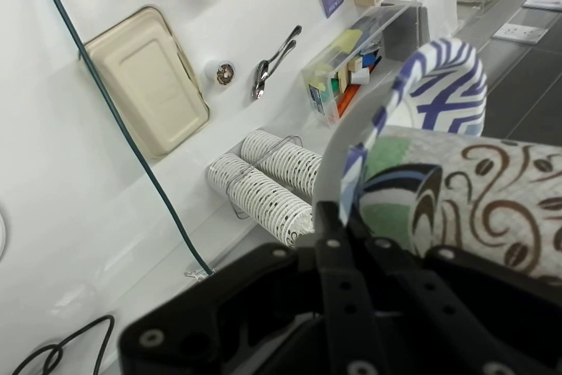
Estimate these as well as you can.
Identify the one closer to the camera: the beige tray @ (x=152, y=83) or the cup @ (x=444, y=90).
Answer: The cup sits closer.
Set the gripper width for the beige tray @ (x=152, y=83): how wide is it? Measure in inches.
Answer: My estimate is 5.5in.
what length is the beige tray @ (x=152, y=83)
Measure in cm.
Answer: It's about 21.6cm long.
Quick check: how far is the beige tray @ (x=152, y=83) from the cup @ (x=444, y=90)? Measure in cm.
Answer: Roughly 50.4cm in a straight line.
